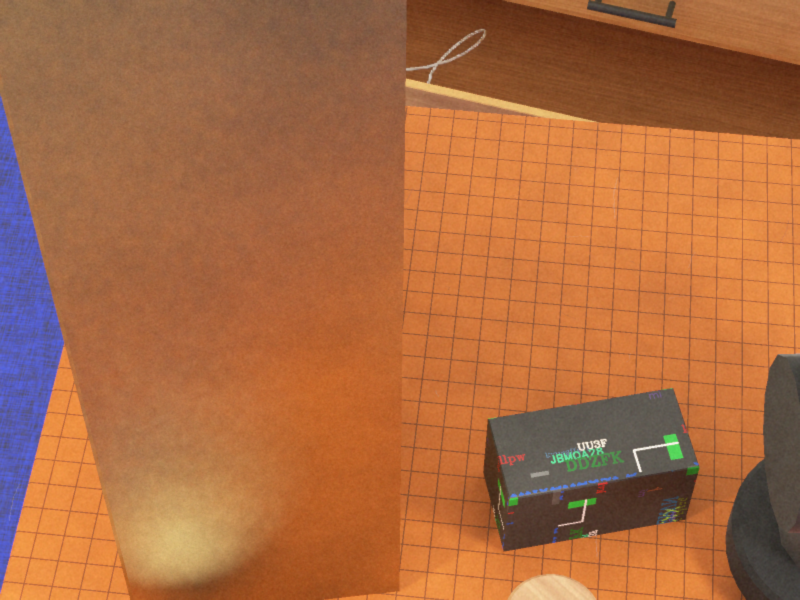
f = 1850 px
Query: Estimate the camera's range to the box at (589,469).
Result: approx. 121 cm
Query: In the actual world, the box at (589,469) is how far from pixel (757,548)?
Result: approx. 12 cm
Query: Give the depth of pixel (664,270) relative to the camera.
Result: approx. 139 cm
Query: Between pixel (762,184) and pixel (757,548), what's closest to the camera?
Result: pixel (757,548)
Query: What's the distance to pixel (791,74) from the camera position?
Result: approx. 227 cm
